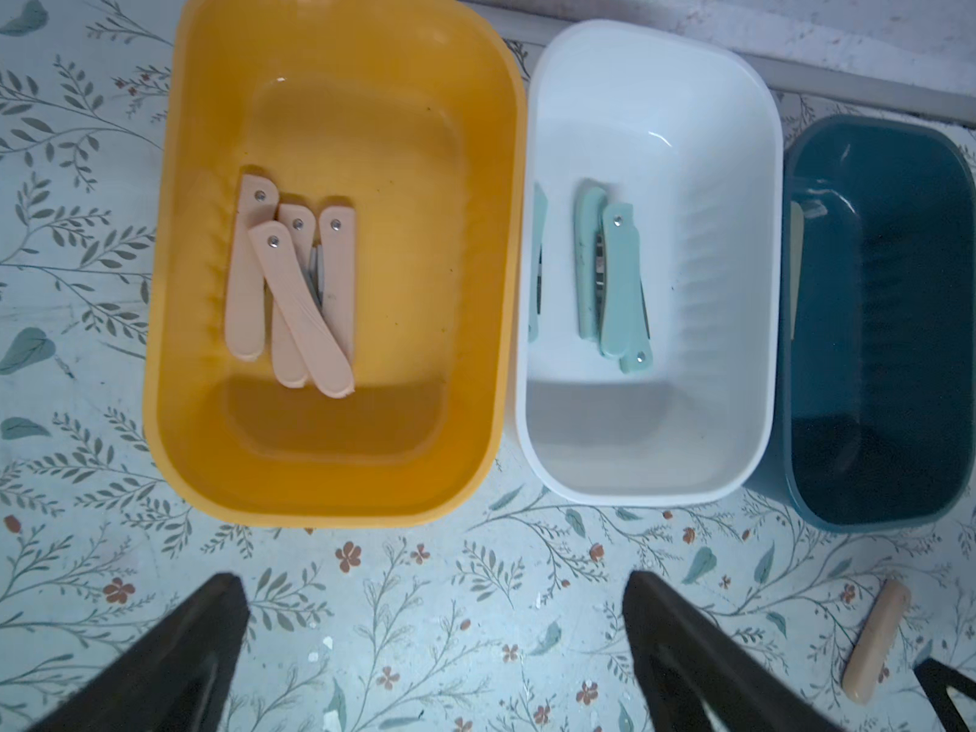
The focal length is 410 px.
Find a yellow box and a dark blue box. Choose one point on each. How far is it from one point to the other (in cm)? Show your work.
Yellow box: pixel (175, 285), depth ≈ 18.1 cm
Dark blue box: pixel (875, 506), depth ≈ 27.9 cm
Difference in the image plane ≈ 43.0 cm
Depth difference = 27.9 - 18.1 = 9.8 cm
Total distance = √(difference in the image plane² + depth difference²) = √(43.0² + 9.8²) = 44.1 cm
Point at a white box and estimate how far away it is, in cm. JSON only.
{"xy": [649, 493], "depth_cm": 23.5}
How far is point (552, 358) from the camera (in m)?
0.270
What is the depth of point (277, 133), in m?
0.238
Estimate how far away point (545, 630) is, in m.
0.281
